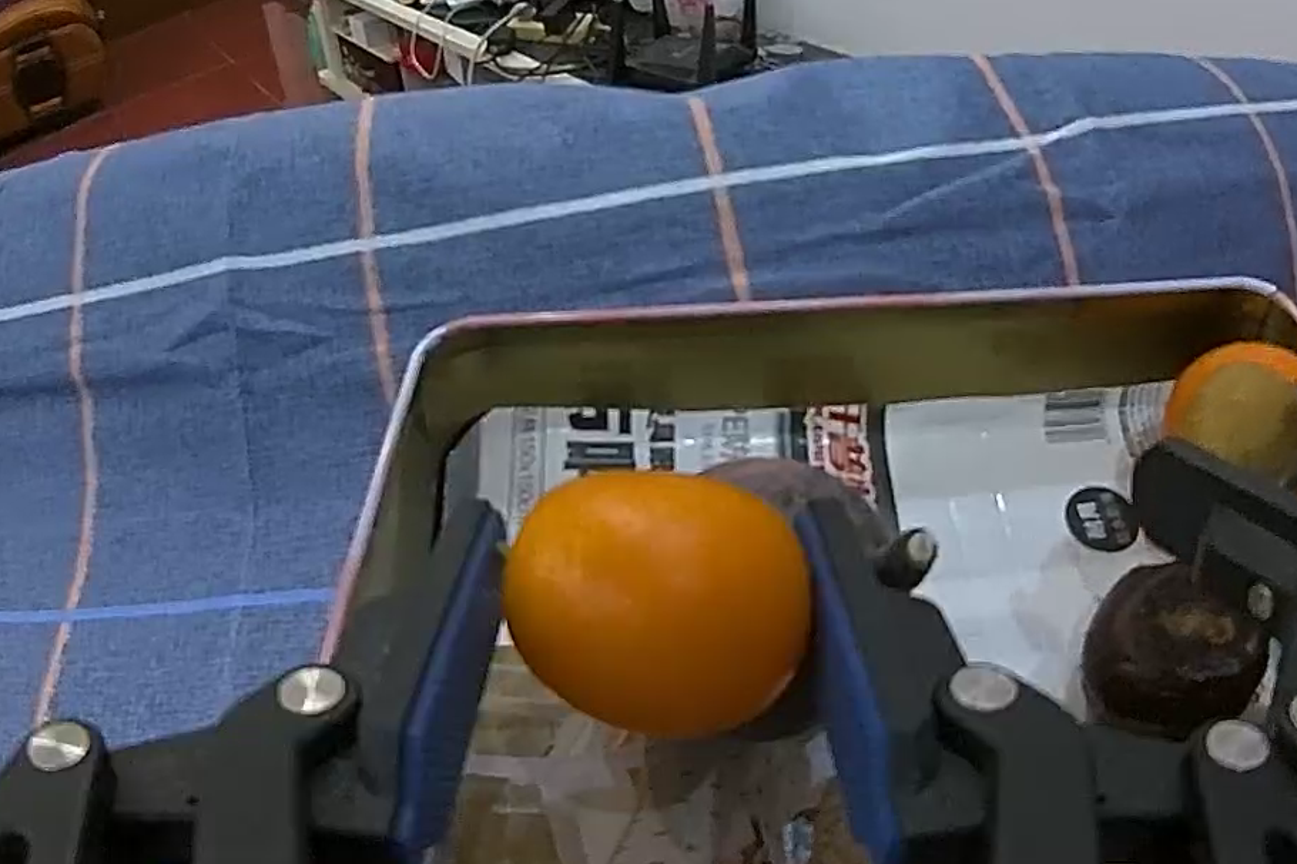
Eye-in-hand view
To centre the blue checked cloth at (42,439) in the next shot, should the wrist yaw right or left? Left.
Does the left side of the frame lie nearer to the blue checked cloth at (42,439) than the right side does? Yes.
